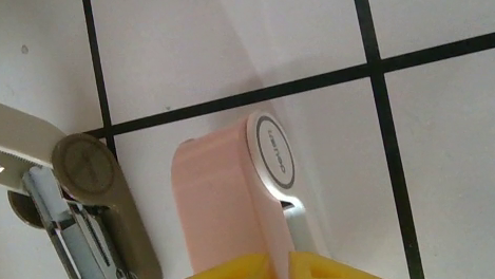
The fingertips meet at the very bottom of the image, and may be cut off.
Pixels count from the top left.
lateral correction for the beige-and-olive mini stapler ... left
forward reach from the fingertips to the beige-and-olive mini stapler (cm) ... 4.1
